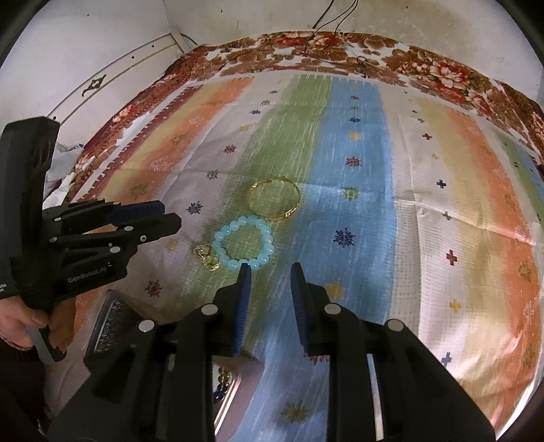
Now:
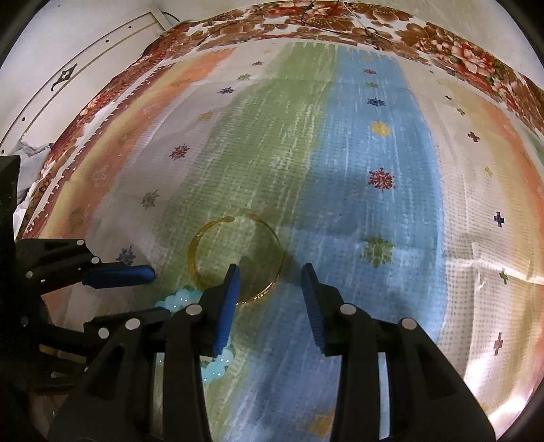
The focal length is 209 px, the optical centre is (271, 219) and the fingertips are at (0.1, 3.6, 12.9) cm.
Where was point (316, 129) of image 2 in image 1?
[315, 137]
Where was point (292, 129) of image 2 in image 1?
[301, 137]
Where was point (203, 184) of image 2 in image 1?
[250, 166]
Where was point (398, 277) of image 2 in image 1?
[363, 206]
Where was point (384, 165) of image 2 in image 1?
[355, 155]
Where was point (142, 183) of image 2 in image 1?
[203, 167]
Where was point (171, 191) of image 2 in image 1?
[228, 170]
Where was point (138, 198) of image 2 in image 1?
[202, 174]
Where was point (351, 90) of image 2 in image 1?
[339, 112]
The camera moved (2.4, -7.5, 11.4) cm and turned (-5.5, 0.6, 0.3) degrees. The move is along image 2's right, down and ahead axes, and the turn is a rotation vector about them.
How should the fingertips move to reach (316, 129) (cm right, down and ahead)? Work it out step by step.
In image 1: (315, 137)
Lens distortion: too large to triangulate
Depth ≈ 17.9 cm
Right of the camera ≈ 4.1 cm
Down from the camera ≈ -8.5 cm
From the fingertips = (right, down, depth) − fingertips = (4.1, -8.5, 17.9) − (0.1, 3.6, 12.9) = (4.0, -12.1, 5.0) cm
Is that point where the fingertips would close? no
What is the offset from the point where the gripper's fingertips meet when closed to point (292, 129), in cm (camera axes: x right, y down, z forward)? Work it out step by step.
In image 1: (301, 137)
Lens distortion: too large to triangulate
Depth ≈ 18.3 cm
Right of the camera ≈ 2.0 cm
Down from the camera ≈ -8.5 cm
From the fingertips = (right, down, depth) − fingertips = (2.0, -8.5, 18.3) − (0.1, 3.6, 12.9) = (1.9, -12.1, 5.4) cm
Is that point where the fingertips would close? no
